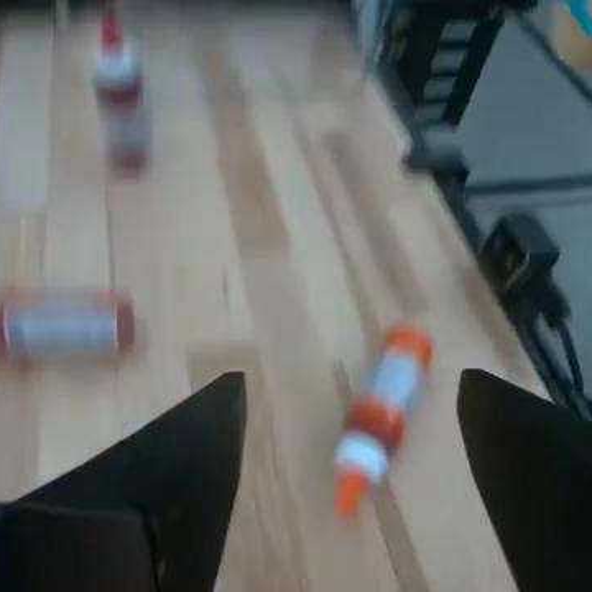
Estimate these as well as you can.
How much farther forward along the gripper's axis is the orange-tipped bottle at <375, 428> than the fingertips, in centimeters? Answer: 15.9
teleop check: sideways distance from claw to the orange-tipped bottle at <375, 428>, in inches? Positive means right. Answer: +1.0
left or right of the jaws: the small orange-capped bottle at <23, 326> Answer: left
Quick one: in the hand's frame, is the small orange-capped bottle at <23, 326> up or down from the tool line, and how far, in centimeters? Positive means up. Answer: -6.4
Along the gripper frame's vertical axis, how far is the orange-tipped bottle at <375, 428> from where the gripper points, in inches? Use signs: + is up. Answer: -4.4
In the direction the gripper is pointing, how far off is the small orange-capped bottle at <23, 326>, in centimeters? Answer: 18.9
